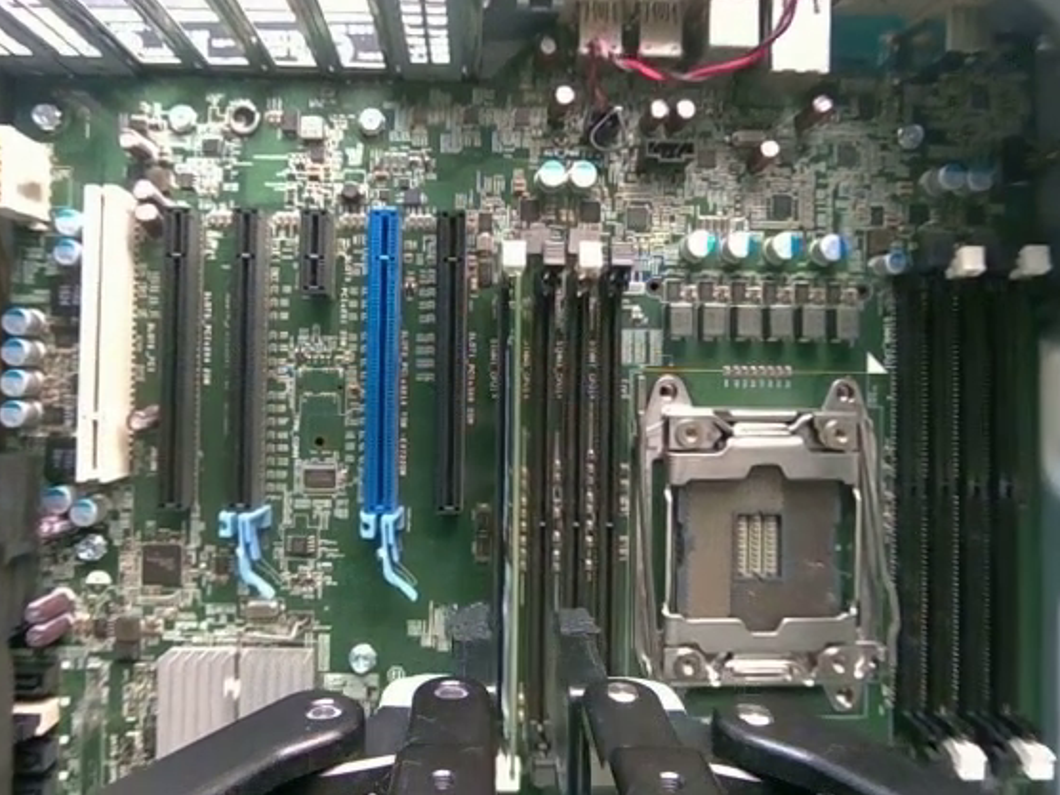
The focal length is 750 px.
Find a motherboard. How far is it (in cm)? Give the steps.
Position in the image: (378, 363)
Endpoints: (18, 440), (1001, 403)
Size in pixels = √((1001 − 18)² + (440 − 403)²) = 984 px
Actual size ≈ 31.1 cm
Distance from the camera = focal length × actual size / size in pixels = 750 × 31.1 / 984 = 23.7 cm
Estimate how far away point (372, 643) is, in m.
0.23
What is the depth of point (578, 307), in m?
0.23
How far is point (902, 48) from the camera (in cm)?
24.1
